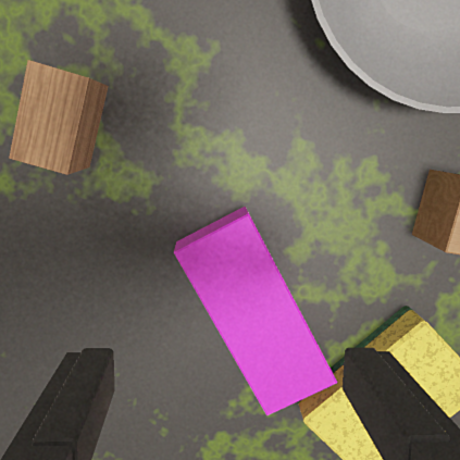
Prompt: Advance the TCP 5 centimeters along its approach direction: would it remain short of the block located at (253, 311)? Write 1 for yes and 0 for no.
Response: 1

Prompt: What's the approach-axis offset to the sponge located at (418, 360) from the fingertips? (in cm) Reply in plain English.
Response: 11 centimeters ahead.

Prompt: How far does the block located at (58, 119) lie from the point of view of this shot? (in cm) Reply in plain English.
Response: That's 21 centimeters.

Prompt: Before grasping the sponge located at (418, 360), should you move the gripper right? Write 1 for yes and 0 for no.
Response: 1

